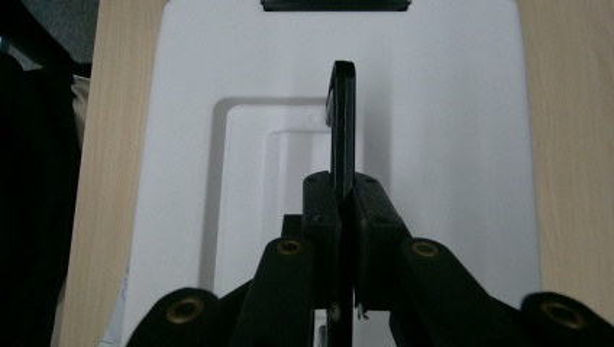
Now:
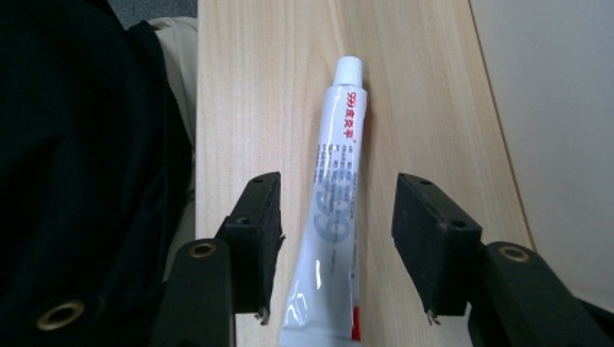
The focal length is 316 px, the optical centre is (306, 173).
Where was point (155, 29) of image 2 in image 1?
[74, 98]
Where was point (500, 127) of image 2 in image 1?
hidden
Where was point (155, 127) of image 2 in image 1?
[63, 187]
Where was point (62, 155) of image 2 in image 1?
out of view
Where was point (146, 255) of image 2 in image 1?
[51, 272]
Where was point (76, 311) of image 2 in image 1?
on the gripper
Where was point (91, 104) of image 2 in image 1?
[15, 170]
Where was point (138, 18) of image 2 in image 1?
out of view
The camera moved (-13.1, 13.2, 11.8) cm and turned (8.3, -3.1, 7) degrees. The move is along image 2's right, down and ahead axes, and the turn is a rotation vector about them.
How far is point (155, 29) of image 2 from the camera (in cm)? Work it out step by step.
Match in image 1: (74, 98)
Lens distortion: small
With the camera's turn undone = (74, 98) rotated by (-8.3, 3.1, -7) degrees = (99, 173)
Parallax in y = 173 - 29 = 144 px
Pixels from centre = 173 - 173 = 0 px
Depth = (focal length × move down - pixels from centre × move ahead) / parallax = (316 × 13.2 - 0 × 11.8) / 144 = (4171.2 - 0) / 144 = 4171.2 / 144 = 29.0 cm
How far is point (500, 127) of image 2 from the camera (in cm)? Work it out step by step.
Match in image 1: hidden, so can't triangulate
Depth by eye ≈ 15.7 cm
